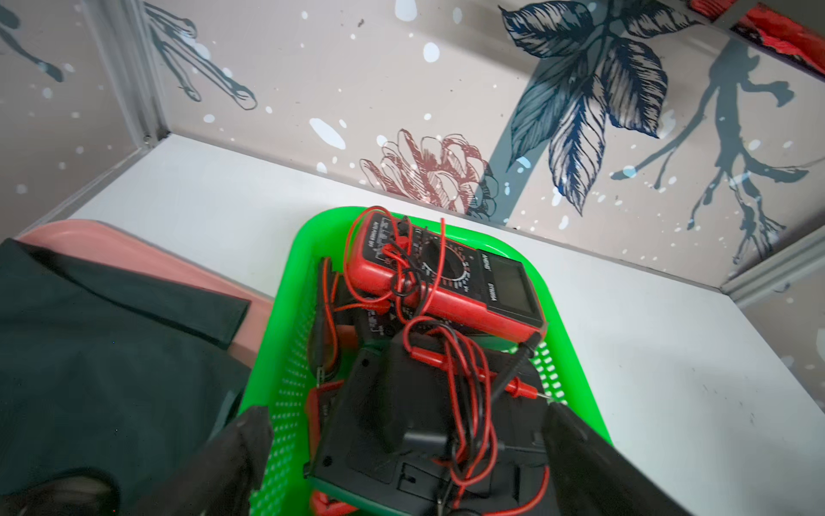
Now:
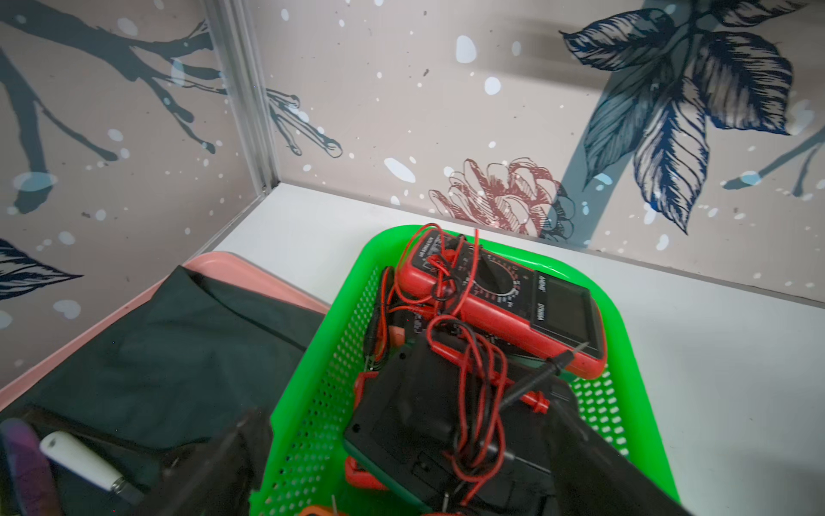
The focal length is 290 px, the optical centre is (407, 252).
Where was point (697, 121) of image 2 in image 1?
[599, 118]
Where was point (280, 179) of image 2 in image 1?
[170, 130]
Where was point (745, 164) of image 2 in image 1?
[627, 159]
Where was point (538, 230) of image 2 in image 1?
[465, 207]
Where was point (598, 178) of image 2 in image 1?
[520, 161]
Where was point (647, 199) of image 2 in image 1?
[556, 183]
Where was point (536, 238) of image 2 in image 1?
[464, 214]
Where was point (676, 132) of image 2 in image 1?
[583, 125]
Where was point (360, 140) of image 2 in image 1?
[279, 92]
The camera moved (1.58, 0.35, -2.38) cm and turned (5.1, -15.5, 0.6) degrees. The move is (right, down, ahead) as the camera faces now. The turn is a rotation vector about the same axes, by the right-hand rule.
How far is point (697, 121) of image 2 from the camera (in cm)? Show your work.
Same point in image 1: (599, 118)
Lens distortion: small, but non-square pixels can throw off triangulation
Estimated depth ≈ 40.7 cm
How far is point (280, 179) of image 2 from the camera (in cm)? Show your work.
Same point in image 1: (170, 130)
Lens distortion: small
Corrected for the turn = (170, 130) rotated by (-5.1, 15.5, -0.6) degrees = (283, 177)
Shift in x = 283 − 280 = 3 px, too small to triangulate
Estimated depth ≈ 60.8 cm
